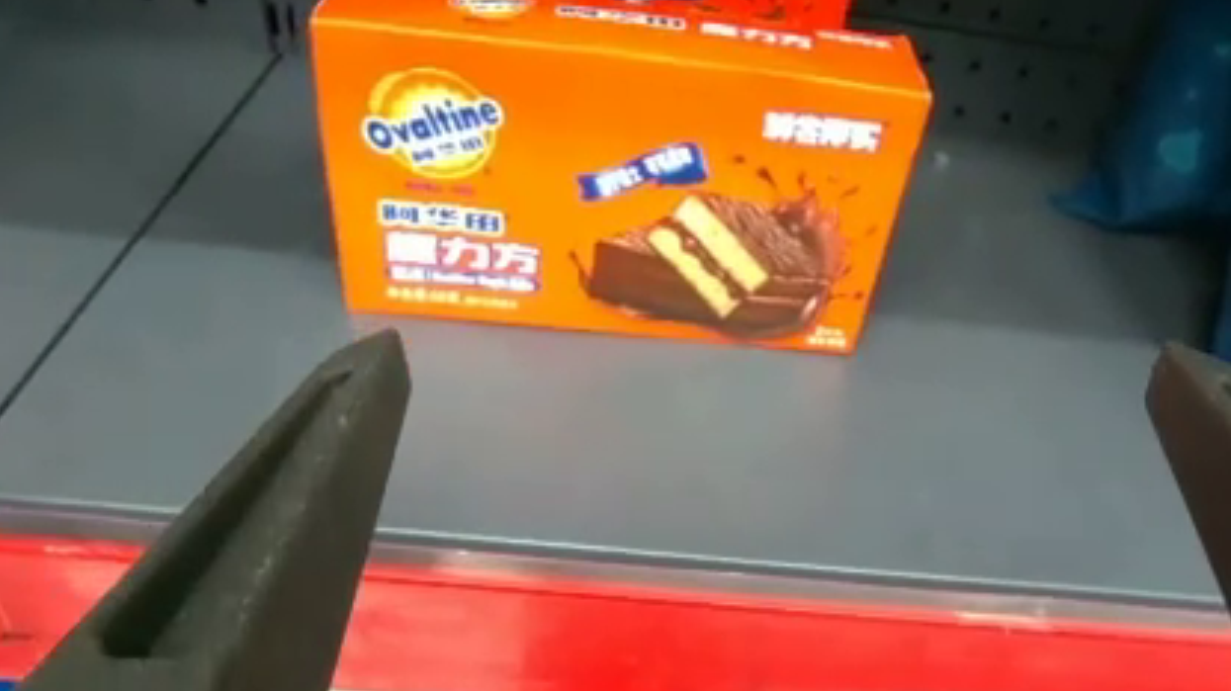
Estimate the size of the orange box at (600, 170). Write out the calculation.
Real size ≈ 17.4 cm
Endpoints: (321, 134), (898, 210)
Apparent size = √((898 - 321)² + (210 - 134)²) = 582 px
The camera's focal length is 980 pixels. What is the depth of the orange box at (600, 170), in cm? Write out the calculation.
Distance from the camera = focal length × real size / apparent size = 980 × 17.4 / 582 = 29.3 cm
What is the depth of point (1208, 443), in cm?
11.1
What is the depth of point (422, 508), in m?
0.269
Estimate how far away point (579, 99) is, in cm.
27.5
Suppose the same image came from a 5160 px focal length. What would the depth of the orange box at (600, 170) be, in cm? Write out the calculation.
Distance from the camera = focal length × real size / apparent size = 5160 × 17.4 / 582 = 154.3 cm
